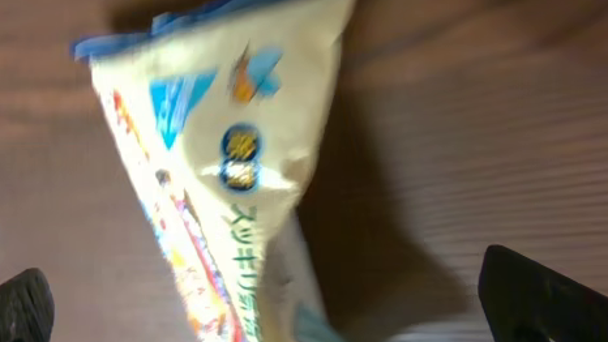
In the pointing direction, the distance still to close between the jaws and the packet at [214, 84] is 0.06 metres.
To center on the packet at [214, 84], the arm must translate left.
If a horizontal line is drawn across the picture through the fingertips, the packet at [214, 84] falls above it.
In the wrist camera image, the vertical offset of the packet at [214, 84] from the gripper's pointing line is 0.03 metres up.
